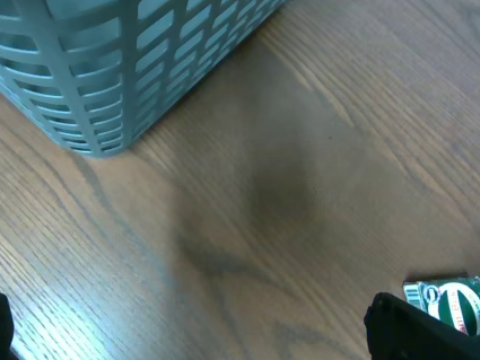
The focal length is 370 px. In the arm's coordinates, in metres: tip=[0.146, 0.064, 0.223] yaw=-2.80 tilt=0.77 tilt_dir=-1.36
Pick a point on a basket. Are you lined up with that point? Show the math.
Basket: pixel (92, 51)
Where the gripper would land, going straight down: (149, 306)
Gap right in the picture ≈ -0.036 m
Gap up in the picture ≈ 0.106 m
Picture right, in the arm's axes = (cos(yaw), sin(yaw)) = (cos(-2.80), sin(-2.80)) = (-0.942, -0.335)
Picture up, in the arm's axes = (-sin(yaw), cos(yaw)) = (0.335, -0.942)
Move = gap right × picture right + gap up × picture up = -0.036 × (-0.942, -0.335) + 0.106 × (0.335, -0.942) = (0.069, -0.088) m
Target = tip + move = (0.146, 0.064) + (0.069, -0.088) = (0.215, -0.024) m
Length of the move = √(0.069² + (-0.088)²) = 0.112 m
Lined up (within 0.02 m)? 0.112 ≥ 0.02, so no
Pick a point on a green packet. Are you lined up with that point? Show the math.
Green packet: pixel (451, 299)
Where the gripper would land, going straight down: (149, 306)
Gap right in the picture ≈ 0.270 m
Gap up in the picture ≈ 0.008 m
Picture right, in the arm's axes = (cos(yaw), sin(yaw)) = (cos(-2.80), sin(-2.80)) = (-0.942, -0.335)
Picture up, in the arm's axes = (-sin(yaw), cos(yaw)) = (0.335, -0.942)
Move = gap right × picture right + gap up × picture up = 0.270 × (-0.942, -0.335) + 0.008 × (0.335, -0.942) = (-0.252, -0.098) m
Target = tip + move = (0.146, 0.064) + (-0.252, -0.098) = (-0.106, -0.034) m
Length of the move = √((-0.252)² + (-0.098)²) = 0.270 m
Lined up (within 0.02 m)? 0.270 ≥ 0.02, so no
